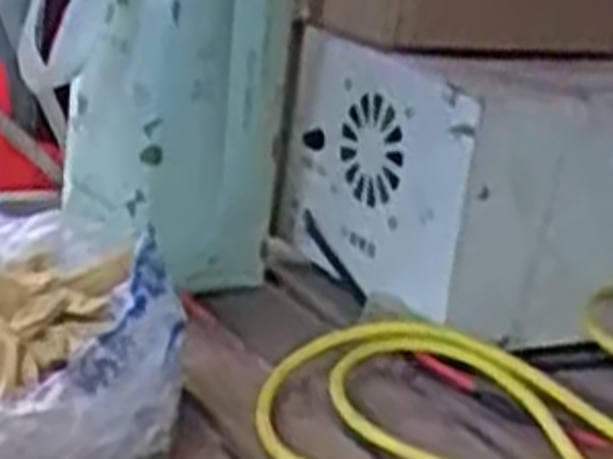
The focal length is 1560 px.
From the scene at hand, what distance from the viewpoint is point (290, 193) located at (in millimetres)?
1092

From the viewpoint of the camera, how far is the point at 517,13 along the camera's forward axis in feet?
3.36

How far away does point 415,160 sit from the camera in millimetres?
984

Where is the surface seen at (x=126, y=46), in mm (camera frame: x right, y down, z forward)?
(-115, -117, 990)

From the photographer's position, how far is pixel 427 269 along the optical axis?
974mm

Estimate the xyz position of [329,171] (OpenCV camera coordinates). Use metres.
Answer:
(0.015, -0.039, 1.053)

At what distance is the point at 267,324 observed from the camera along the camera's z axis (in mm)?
1074

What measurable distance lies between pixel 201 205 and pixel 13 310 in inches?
8.14

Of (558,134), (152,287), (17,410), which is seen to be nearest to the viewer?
(17,410)

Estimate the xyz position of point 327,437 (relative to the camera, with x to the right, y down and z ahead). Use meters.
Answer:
(0.011, 0.117, 0.881)

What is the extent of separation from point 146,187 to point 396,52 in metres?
0.18

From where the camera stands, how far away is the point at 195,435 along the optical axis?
813 millimetres

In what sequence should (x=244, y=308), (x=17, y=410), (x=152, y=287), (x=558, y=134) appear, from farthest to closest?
(x=244, y=308) > (x=558, y=134) > (x=152, y=287) > (x=17, y=410)

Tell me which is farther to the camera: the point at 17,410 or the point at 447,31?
the point at 447,31

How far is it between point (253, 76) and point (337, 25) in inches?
2.63

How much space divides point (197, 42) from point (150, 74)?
0.04 meters

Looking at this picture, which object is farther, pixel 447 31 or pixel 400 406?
pixel 447 31

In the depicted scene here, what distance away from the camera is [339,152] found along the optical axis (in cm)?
105.1

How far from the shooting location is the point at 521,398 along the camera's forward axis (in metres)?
0.88

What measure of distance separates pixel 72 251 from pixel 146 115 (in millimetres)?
116

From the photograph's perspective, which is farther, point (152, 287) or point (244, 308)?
point (244, 308)

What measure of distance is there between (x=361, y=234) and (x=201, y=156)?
11.6 centimetres

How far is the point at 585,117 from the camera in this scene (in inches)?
37.19
